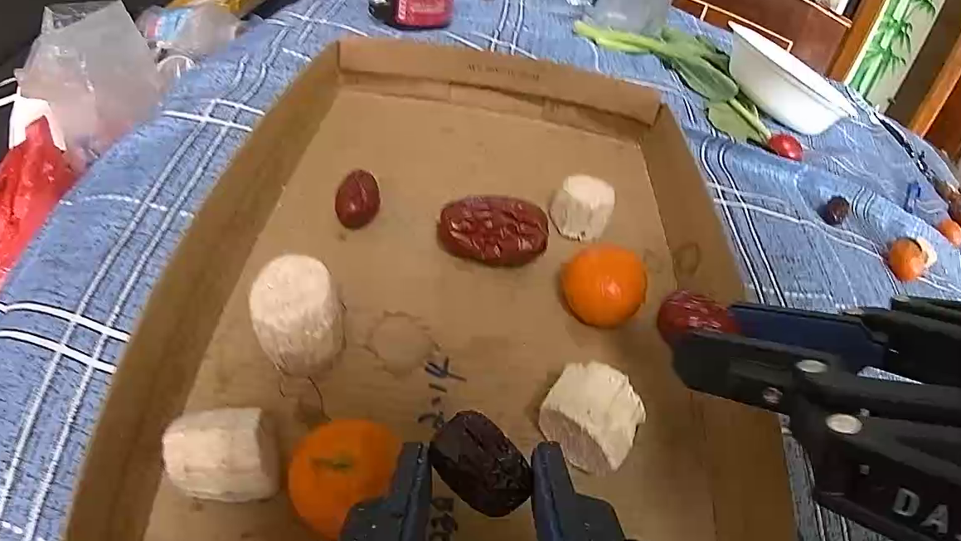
The dark date @ (482, 464) is where the red date @ (691, 317) has to end up. Which way does it move, left or right?

Left

To get to the shallow cardboard tray @ (501, 72), must the red date @ (691, 317) move right or left in the picture?

Left

Against the shallow cardboard tray @ (501, 72), is the dark date @ (482, 464) nearer to or farther from the camera? Reply closer or farther.

Closer

